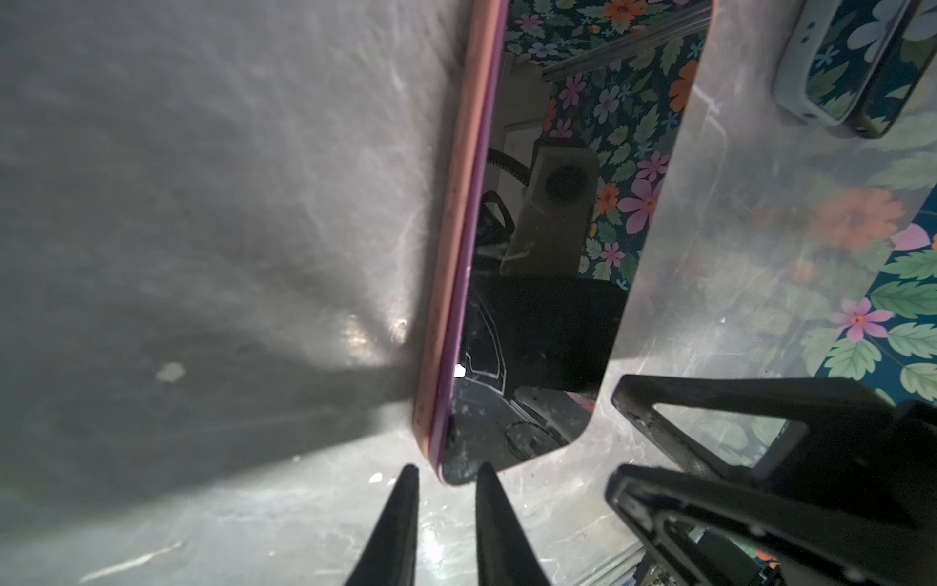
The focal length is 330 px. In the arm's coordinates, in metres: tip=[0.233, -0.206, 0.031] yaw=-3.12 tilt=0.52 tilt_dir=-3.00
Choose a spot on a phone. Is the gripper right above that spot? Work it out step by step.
Phone: pixel (821, 41)
Going straight down, the gripper lands at: (437, 470)
Error right in the picture ≈ 0.176 m
Error up in the picture ≈ 0.120 m
Picture right, in the arm's axes = (cos(yaw), sin(yaw)) = (cos(-3.12), sin(-3.12)) = (-1.000, -0.022)
Picture up, in the arm's axes = (-sin(yaw), cos(yaw)) = (0.022, -1.000)
Move = error right × picture right + error up × picture up = 0.176 × (-1.000, -0.022) + 0.120 × (0.022, -1.000) = (-0.173, -0.124) m
Target = tip + move = (0.233, -0.206) + (-0.173, -0.124) = (0.060, -0.330) m
Distance to move = √((-0.173)² + (-0.124)²) = 0.213 m
Lined up (within 0.02 m)? 0.213 ≥ 0.02, so no
